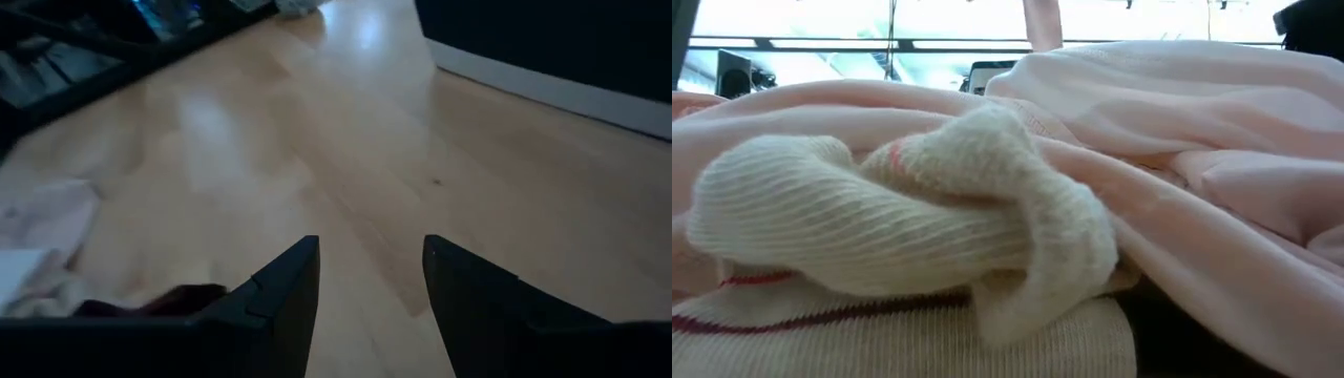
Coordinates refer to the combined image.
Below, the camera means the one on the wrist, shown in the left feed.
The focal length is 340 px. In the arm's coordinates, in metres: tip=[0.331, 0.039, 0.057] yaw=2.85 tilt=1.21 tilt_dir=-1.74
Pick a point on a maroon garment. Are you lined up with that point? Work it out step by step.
Maroon garment: at (158, 303)
Spot straight below the gripper: (405, 330)
Error right in the picture ~ -0.124 m
Error up in the picture ~ 0.023 m
Picture right, in the arm's axes = (cos(yaw), sin(yaw)) = (cos(2.85), sin(2.85)) = (-0.958, 0.287)
Picture up, in the arm's axes = (-sin(yaw), cos(yaw)) = (-0.287, -0.958)
Move = error right * picture right + error up * picture up = -0.124 * (-0.958, 0.287) + 0.023 * (-0.287, -0.958) = (0.112, -0.058) m
New position = tip + move = (0.331, 0.039) + (0.112, -0.058) = (0.443, -0.019) m
Length of the move = sqrt(0.112**2 + (-0.058)**2) = 0.126 m
Lined up (within 0.02 m)? 0.126 >= 0.02, so no
